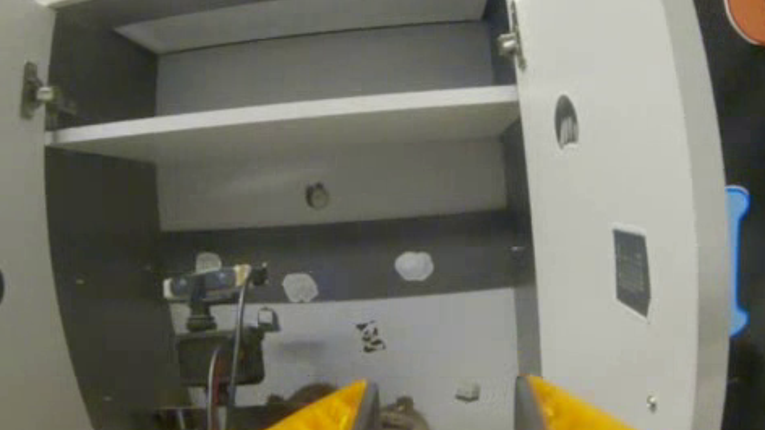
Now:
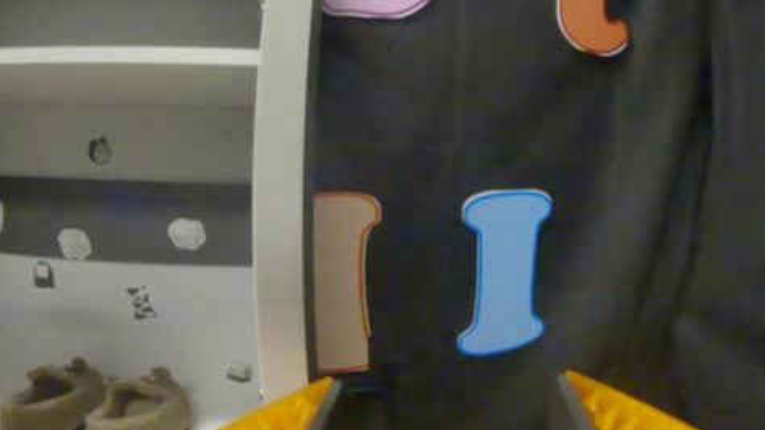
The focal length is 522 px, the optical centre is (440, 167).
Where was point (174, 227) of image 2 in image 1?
[401, 261]
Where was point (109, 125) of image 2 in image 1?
[324, 170]
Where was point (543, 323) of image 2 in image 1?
[748, 314]
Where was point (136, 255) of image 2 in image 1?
[364, 292]
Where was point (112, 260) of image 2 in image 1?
[339, 299]
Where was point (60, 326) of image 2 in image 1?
[289, 368]
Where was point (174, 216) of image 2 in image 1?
[400, 250]
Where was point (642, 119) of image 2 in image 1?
out of view
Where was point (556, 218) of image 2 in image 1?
[754, 211]
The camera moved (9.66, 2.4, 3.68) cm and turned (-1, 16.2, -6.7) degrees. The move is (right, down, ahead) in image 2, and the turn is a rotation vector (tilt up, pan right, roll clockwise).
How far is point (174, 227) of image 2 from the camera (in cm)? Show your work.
Same point in image 1: (401, 261)
Lens distortion: too large to triangulate
Estimated depth ≈ 63.5 cm
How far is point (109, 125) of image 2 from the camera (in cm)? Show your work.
Same point in image 1: (324, 170)
Lens distortion: too large to triangulate
Estimated depth ≈ 61.5 cm
